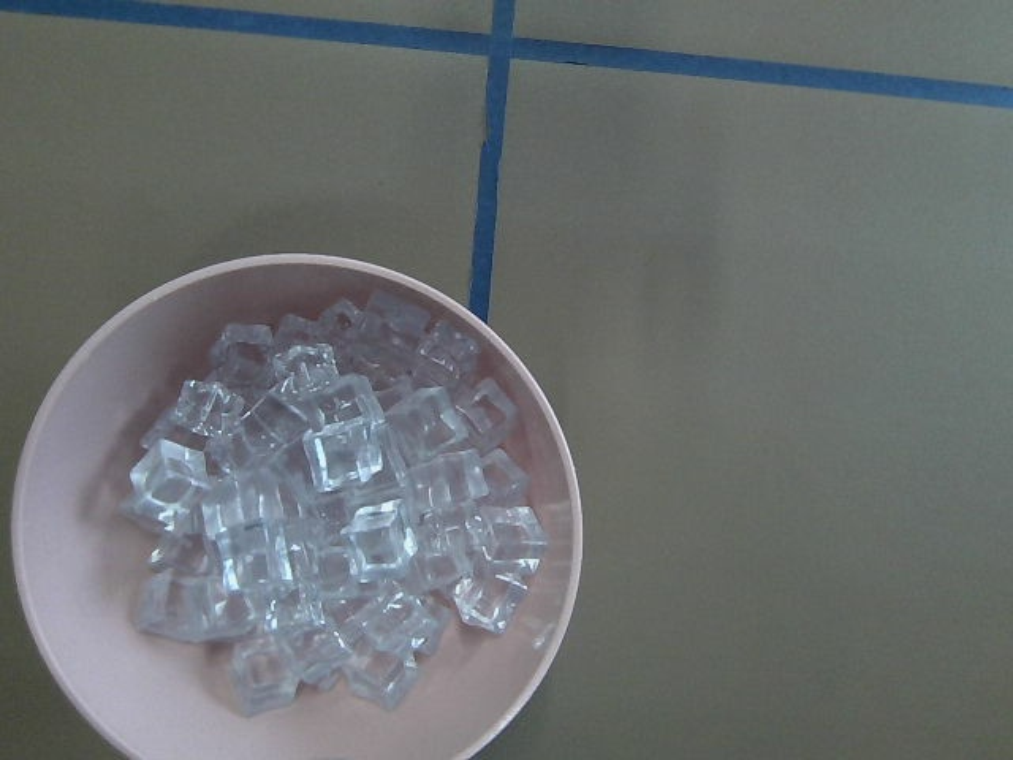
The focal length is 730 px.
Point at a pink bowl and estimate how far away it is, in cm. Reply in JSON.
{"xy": [155, 697], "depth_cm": 28.7}
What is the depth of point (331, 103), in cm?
34.6
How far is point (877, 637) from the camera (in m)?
0.370
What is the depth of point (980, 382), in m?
0.365
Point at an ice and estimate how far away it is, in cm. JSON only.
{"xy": [265, 681], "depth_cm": 30.5}
